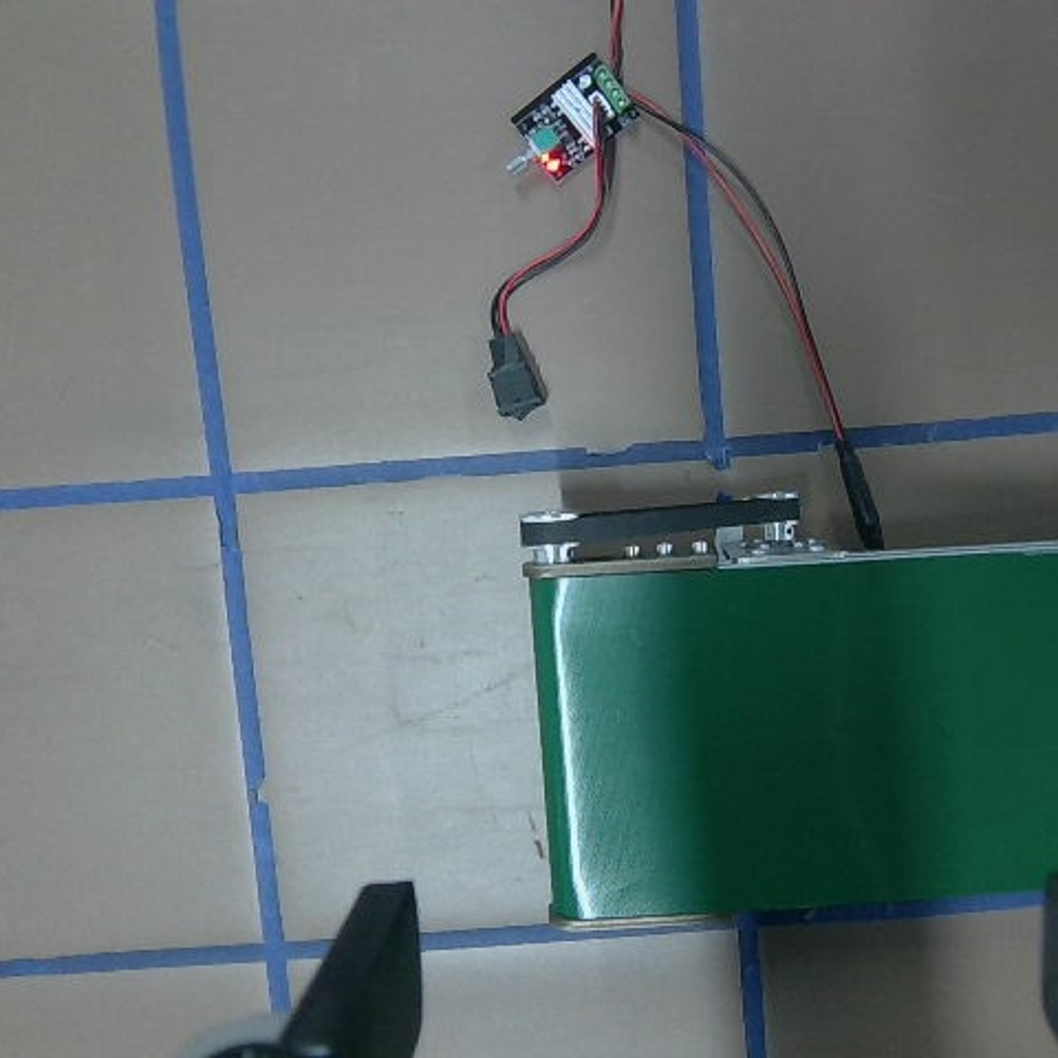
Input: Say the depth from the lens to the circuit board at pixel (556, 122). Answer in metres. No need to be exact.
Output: Estimated at 0.47 metres.
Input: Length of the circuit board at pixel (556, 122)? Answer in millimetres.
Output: I'd say 51 millimetres.
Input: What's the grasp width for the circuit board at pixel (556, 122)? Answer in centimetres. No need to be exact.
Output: Somewhere near 3 centimetres.
